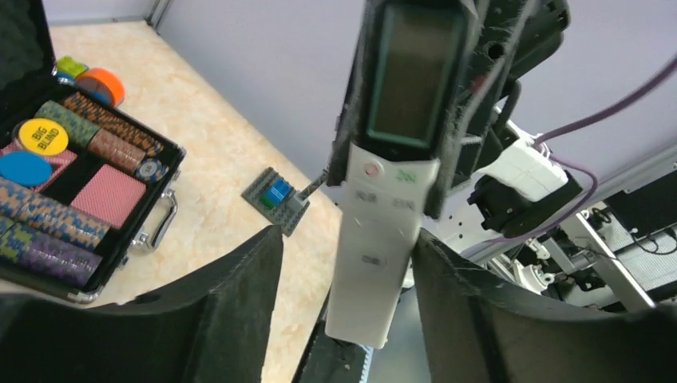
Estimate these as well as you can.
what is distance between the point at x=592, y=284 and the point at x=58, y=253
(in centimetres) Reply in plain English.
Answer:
They're about 531.8 cm apart.
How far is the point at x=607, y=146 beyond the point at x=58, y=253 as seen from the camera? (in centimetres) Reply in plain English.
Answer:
Approximately 36.1 cm.
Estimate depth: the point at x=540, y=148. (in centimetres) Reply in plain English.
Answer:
It's 44.8 cm away.
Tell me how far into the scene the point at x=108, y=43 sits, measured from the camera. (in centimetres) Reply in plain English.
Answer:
Its depth is about 68.0 cm.
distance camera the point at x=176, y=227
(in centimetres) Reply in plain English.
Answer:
Depth: 55.2 cm.
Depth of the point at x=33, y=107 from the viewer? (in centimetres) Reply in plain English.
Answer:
The point at x=33, y=107 sits about 46.3 cm away.
